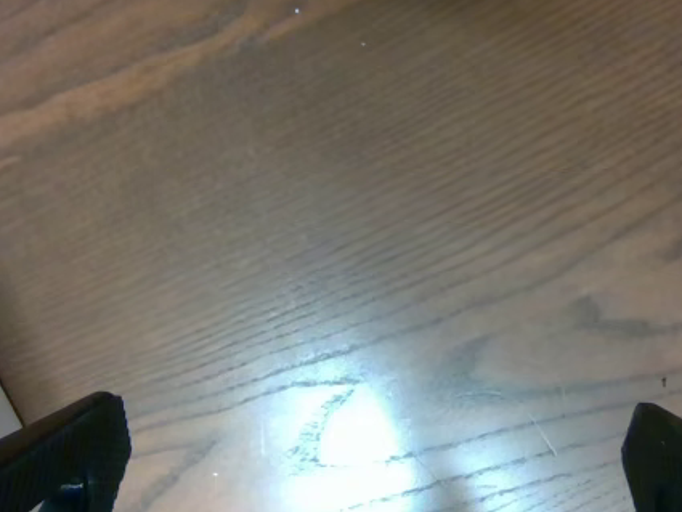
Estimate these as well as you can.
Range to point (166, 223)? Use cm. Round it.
about 28 cm

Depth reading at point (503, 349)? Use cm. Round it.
about 27 cm

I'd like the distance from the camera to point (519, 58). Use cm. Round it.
about 24 cm

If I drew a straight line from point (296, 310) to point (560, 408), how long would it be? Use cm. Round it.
about 15 cm

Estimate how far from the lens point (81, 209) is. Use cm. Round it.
about 28 cm

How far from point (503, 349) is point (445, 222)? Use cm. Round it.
about 7 cm

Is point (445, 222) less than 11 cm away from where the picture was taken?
nope

